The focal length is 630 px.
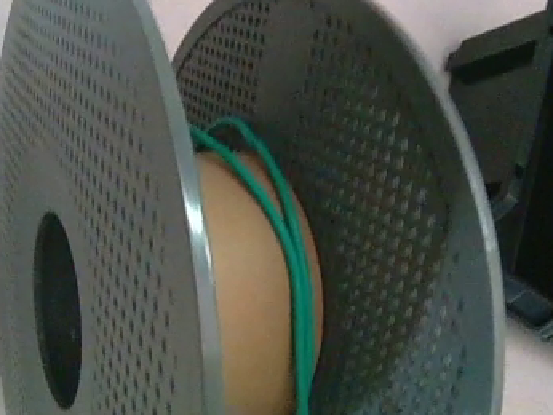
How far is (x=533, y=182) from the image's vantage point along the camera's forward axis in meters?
0.448

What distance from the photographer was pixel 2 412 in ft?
0.840

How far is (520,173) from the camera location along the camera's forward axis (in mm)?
322

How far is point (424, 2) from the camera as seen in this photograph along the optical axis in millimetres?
408

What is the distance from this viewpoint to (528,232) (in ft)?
1.424

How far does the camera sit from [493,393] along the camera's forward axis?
0.406ft

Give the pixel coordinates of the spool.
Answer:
[112,150]
